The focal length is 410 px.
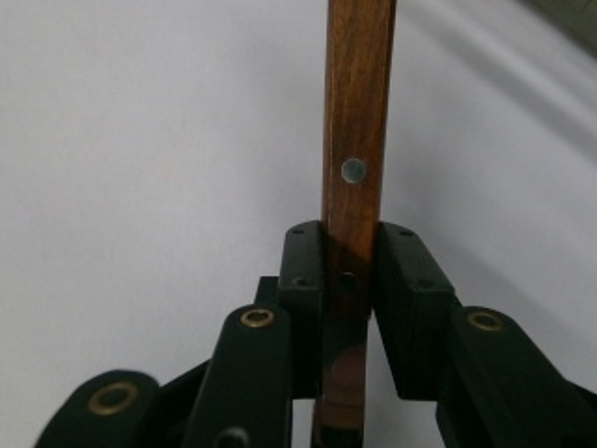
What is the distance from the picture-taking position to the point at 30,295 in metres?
0.145

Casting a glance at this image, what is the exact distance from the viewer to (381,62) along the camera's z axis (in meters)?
0.077

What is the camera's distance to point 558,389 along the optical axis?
0.165 ft

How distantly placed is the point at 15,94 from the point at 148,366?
0.383ft

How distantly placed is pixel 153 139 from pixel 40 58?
2.34 inches

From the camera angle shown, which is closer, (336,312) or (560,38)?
(336,312)

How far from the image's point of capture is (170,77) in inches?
6.04

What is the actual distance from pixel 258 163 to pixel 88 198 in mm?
63

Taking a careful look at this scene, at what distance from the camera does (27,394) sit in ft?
0.457

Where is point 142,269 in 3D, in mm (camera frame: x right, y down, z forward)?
(-54, 16, 143)

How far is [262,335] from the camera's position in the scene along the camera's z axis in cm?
6.3

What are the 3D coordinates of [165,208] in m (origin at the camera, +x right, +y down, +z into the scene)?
(-0.047, -0.006, 0.145)

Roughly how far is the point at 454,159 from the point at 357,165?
0.231 ft

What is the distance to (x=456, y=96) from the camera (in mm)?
142

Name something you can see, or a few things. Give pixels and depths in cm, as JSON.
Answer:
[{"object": "knife", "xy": [357, 140], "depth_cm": 8.2}]

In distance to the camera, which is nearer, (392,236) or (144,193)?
(392,236)

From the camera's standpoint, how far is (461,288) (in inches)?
5.19
